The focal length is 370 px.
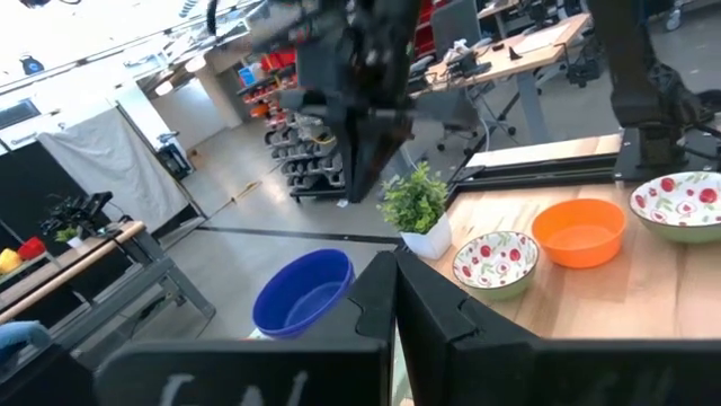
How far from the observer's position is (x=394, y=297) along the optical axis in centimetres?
7.8

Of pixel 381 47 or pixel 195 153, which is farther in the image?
pixel 195 153

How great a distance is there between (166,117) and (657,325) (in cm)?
538.0

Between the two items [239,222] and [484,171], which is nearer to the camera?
[484,171]

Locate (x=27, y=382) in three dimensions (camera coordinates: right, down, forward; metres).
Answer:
(-1.616, 0.847, 1.740)

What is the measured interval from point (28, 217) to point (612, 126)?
4.45m

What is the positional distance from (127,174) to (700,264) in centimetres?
455.7

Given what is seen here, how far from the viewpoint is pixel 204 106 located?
16.513 ft

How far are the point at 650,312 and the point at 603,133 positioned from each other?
2.36 metres

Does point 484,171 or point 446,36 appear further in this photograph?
point 446,36

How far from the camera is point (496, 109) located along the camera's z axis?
132.22 inches

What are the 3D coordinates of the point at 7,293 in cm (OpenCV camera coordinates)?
(-214.8, 52.6, 217.9)

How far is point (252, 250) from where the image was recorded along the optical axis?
3315 mm

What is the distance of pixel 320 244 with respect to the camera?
287.7 cm

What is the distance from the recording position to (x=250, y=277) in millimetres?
2873

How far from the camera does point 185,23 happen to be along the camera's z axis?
4.70m

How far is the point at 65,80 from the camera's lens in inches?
156.50

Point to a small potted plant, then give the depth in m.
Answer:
(416, 203), 0.611 m
